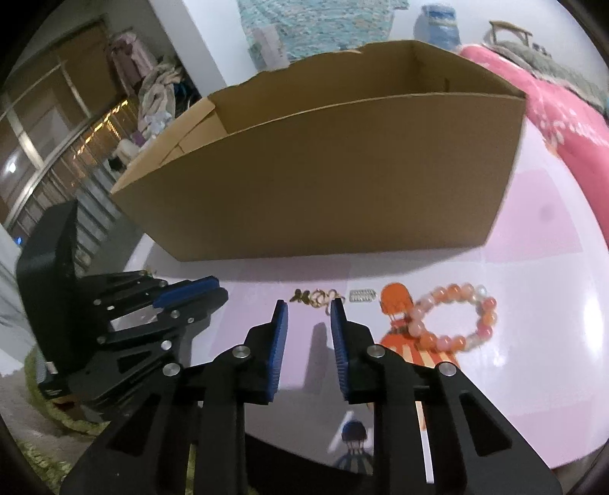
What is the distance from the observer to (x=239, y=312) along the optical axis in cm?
17.1

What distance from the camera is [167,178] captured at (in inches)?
4.82

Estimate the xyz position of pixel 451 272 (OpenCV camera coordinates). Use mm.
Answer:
(93, 13, 135)

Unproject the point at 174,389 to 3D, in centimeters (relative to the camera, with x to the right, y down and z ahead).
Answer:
(-4.1, 4.1, 5.3)

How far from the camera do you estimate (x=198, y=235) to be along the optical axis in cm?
17.7

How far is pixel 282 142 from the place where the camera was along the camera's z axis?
0.097m

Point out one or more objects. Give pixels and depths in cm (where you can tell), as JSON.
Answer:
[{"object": "gold clasp charm", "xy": [317, 297], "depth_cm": 15.8}, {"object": "pink table", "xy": [532, 342]}]

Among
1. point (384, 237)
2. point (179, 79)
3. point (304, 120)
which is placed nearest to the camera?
point (304, 120)

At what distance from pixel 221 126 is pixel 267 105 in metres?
0.074

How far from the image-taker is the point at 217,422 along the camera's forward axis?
0.143ft

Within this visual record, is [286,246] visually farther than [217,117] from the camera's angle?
No

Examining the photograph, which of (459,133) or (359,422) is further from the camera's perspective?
(359,422)

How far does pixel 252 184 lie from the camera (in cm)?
12.2

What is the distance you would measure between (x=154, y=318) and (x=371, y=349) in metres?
0.220

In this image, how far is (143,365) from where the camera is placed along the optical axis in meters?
0.099

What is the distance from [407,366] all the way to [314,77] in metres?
0.285

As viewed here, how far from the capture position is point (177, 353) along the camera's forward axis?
4.66 inches

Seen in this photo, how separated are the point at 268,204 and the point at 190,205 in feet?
0.193
